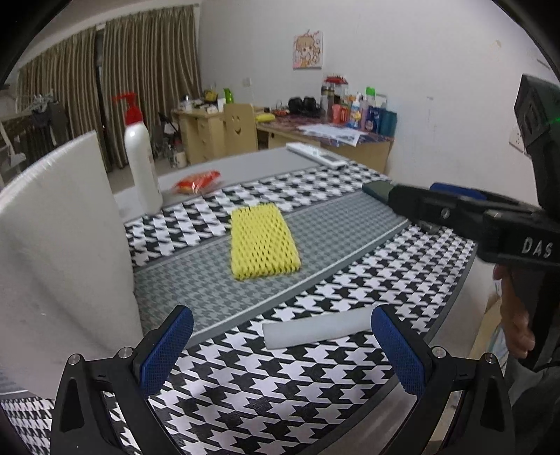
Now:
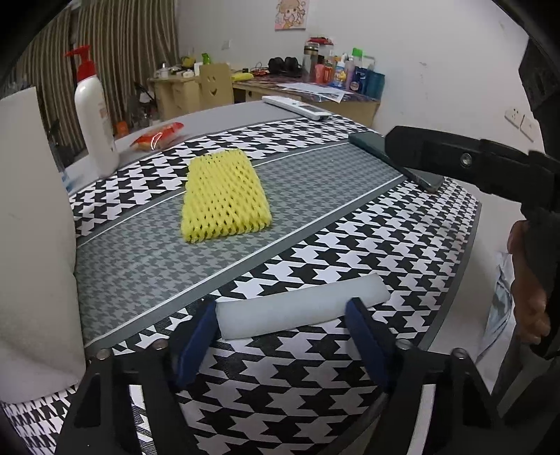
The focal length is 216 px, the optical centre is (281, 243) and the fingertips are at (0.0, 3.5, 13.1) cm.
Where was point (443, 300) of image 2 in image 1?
[432, 324]
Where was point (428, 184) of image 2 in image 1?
[429, 227]
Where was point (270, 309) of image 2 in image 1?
[300, 328]
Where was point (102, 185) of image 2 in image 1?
[149, 222]
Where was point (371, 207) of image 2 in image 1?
[378, 251]
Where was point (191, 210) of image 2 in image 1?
[239, 255]
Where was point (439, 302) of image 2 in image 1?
[428, 325]
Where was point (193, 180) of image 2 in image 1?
[237, 229]
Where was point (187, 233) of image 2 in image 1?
[237, 273]
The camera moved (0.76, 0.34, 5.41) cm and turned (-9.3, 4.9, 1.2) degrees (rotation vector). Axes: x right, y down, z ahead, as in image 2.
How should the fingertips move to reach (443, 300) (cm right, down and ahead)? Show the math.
Match in image 1: (432, 324)
Lens distortion: too large to triangulate
Depth by eye ≈ 12.7 cm
Right of the camera ≈ 12.4 cm
Down from the camera ≈ 4.3 cm
From the fingertips = (right, down, depth) - fingertips = (12.4, 4.3, 12.7) - (0.0, 3.5, 13.1) = (12.4, 0.8, -0.4) cm
Is that point where the fingertips would close? no
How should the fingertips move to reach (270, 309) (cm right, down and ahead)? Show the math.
Match in image 1: (300, 328)
Lens distortion: too large to triangulate
Depth by eye ≈ 11.5 cm
Right of the camera = (x - centre x) * depth / focal length = (270 - 281) * 11.5 / 216 = -0.6 cm
Down from the camera = (y - centre y) * depth / focal length = (309 - 243) * 11.5 / 216 = 3.5 cm
From the fingertips = (right, down, depth) - fingertips = (-0.6, 3.5, 11.5) - (0.0, 3.5, 13.1) = (-0.6, 0.0, -1.6) cm
Is that point where the fingertips would close? yes
